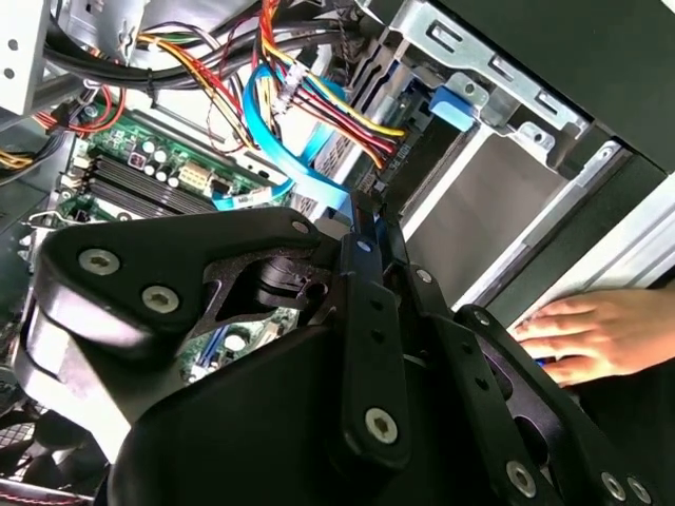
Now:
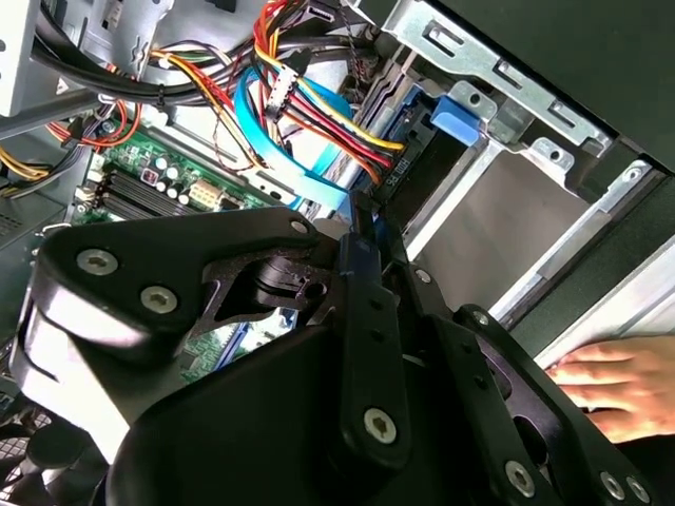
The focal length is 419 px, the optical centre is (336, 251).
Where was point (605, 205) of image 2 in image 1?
[582, 180]
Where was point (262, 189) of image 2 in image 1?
[249, 168]
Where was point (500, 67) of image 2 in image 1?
[494, 62]
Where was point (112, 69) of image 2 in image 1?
[96, 53]
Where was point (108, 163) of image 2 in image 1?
[92, 148]
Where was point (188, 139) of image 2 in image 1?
[173, 122]
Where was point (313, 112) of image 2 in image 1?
[321, 103]
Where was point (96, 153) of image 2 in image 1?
[80, 138]
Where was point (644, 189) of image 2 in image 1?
[615, 165]
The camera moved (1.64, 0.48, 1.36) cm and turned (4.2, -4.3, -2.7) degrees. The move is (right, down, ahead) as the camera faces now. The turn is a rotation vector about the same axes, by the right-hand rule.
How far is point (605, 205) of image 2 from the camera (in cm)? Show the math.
Match in image 1: (582, 180)
Lens distortion: small
Corrected for the turn = (582, 180) rotated by (-4.2, 4.3, 2.7) degrees = (626, 221)
Disparity in x = 626 − 605 = 21 px
Pixels from centre = 626 − 336 = 290 px
Depth = (focal length × move right − pixels from centre × move ahead) ÷ disparity = (419 × 1.64 − 290 × 1.36) ÷ 21 = (687.16 − 394.4) ÷ 21 = 292.76 ÷ 21 = 13.9 cm
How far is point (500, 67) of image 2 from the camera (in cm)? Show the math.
Match in image 1: (494, 62)
Lens distortion: small
Corrected for the turn = (494, 62) rotated by (-4.2, 4.3, 2.7) degrees = (534, 101)
Disparity in x = 534 − 500 = 34 px
Pixels from centre = 534 − 336 = 198 px
Depth = (focal length × move right − pixels from centre × move ahead) ÷ disparity = (419 × 1.64 − 198 × 1.36) ÷ 34 = (687.16 − 269.28) ÷ 34 = 417.88 ÷ 34 = 12.3 cm
